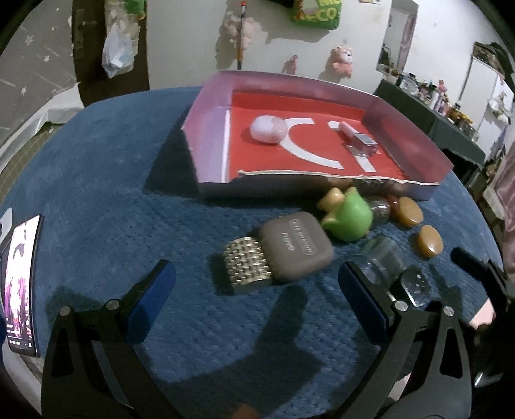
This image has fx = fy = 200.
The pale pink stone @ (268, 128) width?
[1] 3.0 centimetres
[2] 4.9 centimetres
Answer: [2] 4.9 centimetres
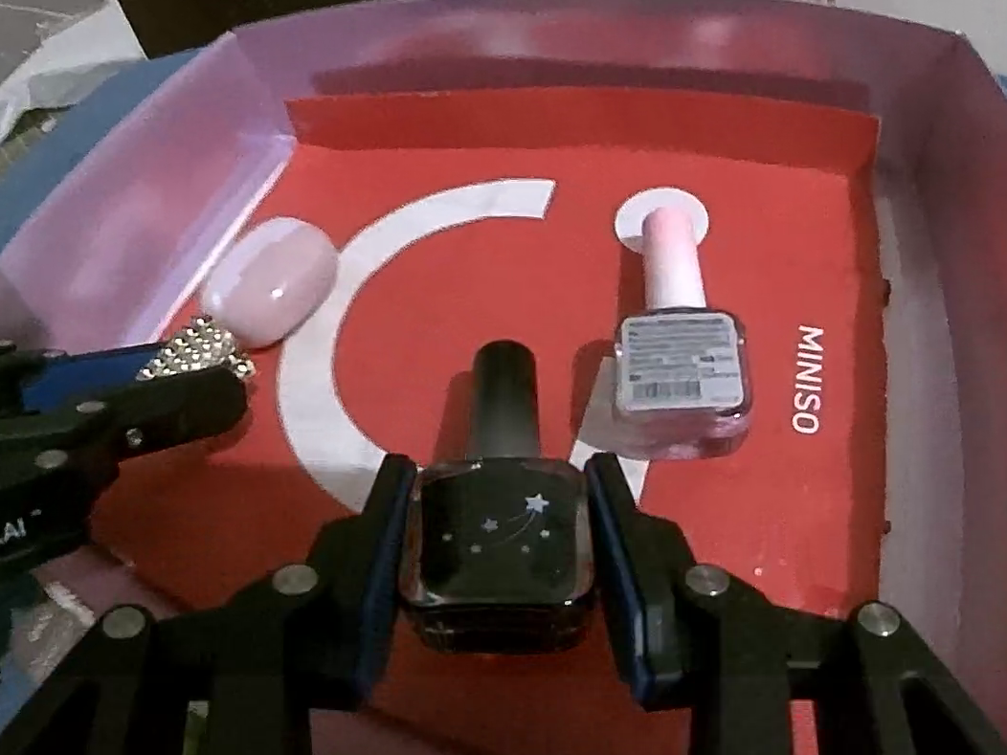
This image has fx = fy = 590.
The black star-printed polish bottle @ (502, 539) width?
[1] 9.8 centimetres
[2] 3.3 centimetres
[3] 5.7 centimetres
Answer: [2] 3.3 centimetres
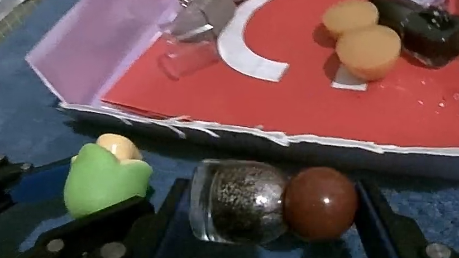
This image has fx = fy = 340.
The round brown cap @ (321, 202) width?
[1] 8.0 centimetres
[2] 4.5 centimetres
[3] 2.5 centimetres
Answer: [3] 2.5 centimetres
